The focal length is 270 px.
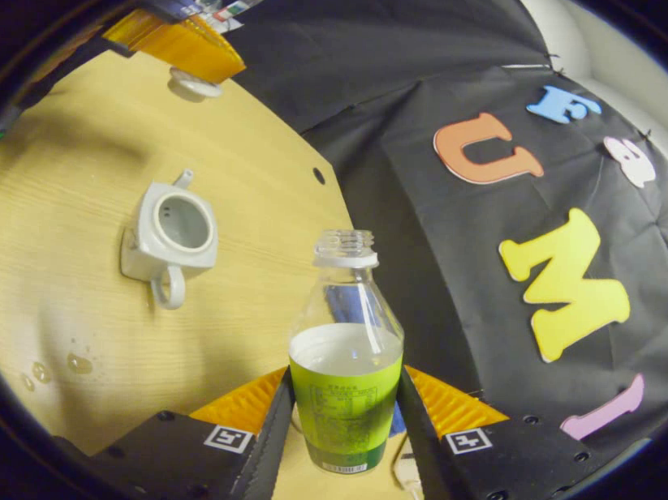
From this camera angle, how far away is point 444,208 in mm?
636

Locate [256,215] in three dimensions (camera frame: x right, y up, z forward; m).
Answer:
(-0.112, 0.057, 0.357)

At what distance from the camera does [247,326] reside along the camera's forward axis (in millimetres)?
240

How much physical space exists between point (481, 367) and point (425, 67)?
3.962 feet

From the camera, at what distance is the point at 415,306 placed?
1.910 feet

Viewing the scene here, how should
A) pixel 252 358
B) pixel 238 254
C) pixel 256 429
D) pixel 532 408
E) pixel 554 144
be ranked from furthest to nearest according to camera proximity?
pixel 554 144
pixel 532 408
pixel 238 254
pixel 252 358
pixel 256 429

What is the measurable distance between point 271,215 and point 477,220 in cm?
50.3

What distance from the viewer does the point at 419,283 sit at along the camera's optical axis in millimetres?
597

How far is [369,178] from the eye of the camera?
2.529 feet

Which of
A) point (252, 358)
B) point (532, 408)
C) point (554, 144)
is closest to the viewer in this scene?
point (252, 358)

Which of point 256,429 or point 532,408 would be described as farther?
point 532,408

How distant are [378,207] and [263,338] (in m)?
0.568

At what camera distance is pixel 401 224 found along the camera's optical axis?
0.672m

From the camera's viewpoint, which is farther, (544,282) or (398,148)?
(398,148)

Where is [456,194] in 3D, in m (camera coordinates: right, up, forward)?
(0.331, 0.174, 0.635)

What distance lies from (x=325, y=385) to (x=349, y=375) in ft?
0.043

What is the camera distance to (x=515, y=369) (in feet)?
1.364

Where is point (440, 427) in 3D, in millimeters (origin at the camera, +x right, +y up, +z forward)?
(39, -76, 70)

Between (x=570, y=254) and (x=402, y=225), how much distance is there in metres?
0.473

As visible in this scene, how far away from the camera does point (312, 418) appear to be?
112 mm

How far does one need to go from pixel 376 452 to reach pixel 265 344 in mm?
165

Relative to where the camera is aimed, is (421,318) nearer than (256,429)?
No

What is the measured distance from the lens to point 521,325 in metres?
0.452
